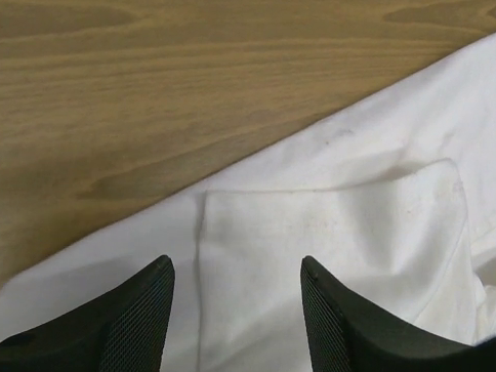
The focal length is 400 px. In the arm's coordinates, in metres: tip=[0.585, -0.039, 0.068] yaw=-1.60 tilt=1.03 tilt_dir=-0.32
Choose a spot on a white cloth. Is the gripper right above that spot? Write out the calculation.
White cloth: pixel (491, 109)
Where the gripper would land: (206, 262)
Offset right in the picture ≈ 0.196 m
Offset up in the picture ≈ 0.098 m
Picture right, in the arm's axes = (cos(yaw), sin(yaw)) = (cos(-1.60), sin(-1.60)) = (-0.029, -1.000)
Picture up, in the arm's axes = (-sin(yaw), cos(yaw)) = (1.000, -0.029)
Move = offset right × picture right + offset up × picture up = 0.196 × (-0.029, -1.000) + 0.098 × (1.000, -0.029) = (0.092, -0.199) m
New position = tip + move = (0.585, -0.039) + (0.092, -0.199) = (0.677, -0.238) m
Length of the move = √(0.092² + (-0.199)²) = 0.219 m
Lined up (within 0.02 m)? 0.219 ≥ 0.02, so no
